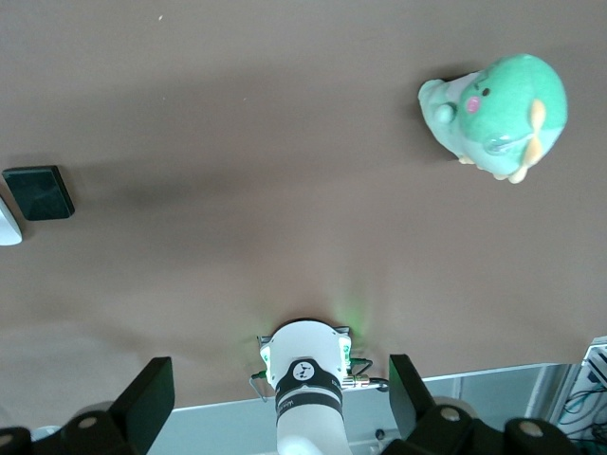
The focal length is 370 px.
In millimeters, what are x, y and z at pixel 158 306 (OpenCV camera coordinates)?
(-278, 147, 694)

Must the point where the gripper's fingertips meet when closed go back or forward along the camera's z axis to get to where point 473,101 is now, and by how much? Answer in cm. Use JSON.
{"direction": "forward", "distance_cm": 22.0}

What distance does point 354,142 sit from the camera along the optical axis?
546 millimetres

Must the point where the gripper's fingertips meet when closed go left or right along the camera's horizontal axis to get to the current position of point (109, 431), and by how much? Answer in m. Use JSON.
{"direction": "left", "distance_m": 0.043}

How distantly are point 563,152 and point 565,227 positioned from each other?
5.85 inches

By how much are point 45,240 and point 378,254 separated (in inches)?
22.36

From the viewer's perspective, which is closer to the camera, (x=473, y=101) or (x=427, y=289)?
(x=473, y=101)

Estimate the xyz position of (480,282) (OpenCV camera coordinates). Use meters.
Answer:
(0.334, 0.102, 0.699)

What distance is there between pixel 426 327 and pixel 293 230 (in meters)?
0.362

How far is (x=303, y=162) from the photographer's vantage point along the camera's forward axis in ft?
1.834

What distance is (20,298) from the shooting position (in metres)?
0.668

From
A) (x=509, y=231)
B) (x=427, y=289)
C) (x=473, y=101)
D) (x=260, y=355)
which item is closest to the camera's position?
(x=473, y=101)

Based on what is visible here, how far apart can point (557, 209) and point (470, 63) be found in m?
0.308

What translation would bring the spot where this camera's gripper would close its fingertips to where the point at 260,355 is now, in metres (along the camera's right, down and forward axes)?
(-0.086, 0.210, 0.615)

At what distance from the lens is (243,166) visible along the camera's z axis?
0.558 meters

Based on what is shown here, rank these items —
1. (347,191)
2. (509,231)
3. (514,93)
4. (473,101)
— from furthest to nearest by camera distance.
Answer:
1. (509,231)
2. (347,191)
3. (473,101)
4. (514,93)

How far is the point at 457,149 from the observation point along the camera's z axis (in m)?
0.479

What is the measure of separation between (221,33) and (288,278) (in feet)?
1.330

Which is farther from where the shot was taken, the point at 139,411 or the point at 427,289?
the point at 427,289

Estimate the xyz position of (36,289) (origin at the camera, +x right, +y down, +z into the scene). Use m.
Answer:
(-0.489, 0.110, 0.660)

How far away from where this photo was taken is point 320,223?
0.616 m

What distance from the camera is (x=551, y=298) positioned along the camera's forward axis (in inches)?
28.68

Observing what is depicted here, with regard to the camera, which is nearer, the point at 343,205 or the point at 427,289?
the point at 343,205

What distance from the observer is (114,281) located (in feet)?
2.159

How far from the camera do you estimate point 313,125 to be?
531mm

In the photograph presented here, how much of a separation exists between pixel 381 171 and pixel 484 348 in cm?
50.0

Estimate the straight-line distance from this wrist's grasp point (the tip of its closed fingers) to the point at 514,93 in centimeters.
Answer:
34.6
